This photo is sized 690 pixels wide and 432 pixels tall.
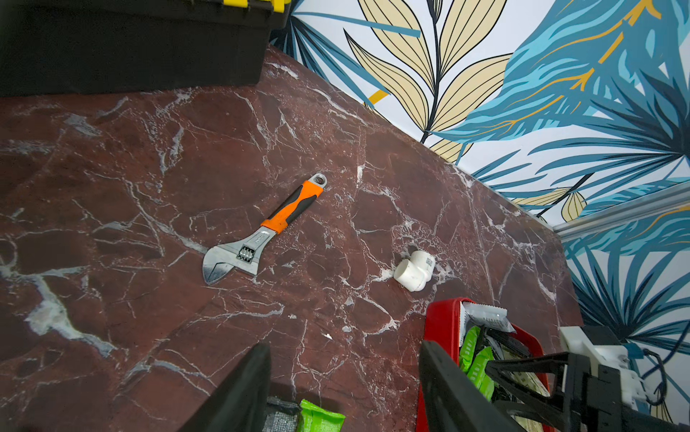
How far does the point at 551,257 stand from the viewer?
62.7 centimetres

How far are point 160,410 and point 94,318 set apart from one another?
9.5cm

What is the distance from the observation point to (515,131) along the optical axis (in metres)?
0.52

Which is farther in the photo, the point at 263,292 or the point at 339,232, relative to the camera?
the point at 339,232

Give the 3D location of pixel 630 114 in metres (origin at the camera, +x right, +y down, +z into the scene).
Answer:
(0.537, -0.176, 0.452)

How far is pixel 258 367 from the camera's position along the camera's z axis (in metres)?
0.08

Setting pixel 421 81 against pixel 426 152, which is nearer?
pixel 421 81

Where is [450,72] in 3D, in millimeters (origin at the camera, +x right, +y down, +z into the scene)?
(198, -246, 447)

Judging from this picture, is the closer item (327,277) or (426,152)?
(327,277)

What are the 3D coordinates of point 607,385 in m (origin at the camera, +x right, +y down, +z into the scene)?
(0.225, 0.136, 0.206)

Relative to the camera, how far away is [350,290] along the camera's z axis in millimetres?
330

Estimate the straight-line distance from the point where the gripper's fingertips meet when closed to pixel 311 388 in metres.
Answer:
0.21

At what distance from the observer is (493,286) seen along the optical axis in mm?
473

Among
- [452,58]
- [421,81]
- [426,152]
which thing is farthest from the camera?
[426,152]

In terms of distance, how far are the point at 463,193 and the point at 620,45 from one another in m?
0.31

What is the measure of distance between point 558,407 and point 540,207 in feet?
2.02

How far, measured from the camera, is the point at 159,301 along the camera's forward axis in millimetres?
234

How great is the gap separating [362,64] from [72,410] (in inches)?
21.68

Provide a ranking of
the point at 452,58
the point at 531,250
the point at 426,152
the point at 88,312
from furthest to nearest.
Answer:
the point at 531,250
the point at 426,152
the point at 452,58
the point at 88,312

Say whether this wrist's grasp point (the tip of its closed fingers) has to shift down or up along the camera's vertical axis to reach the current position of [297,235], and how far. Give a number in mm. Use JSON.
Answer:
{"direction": "up", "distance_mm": 25}

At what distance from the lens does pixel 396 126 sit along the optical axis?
21.65 inches

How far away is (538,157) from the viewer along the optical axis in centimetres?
55.6

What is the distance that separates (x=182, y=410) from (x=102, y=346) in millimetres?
86

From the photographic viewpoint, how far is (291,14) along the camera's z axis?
415 mm

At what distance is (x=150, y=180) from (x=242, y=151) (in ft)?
0.36

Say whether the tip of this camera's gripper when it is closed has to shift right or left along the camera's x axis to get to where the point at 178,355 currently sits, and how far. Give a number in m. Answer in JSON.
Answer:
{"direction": "left", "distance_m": 0.155}

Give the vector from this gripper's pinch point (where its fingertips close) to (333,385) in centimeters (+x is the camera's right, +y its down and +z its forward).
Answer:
(-1.2, 13.1, 18.0)
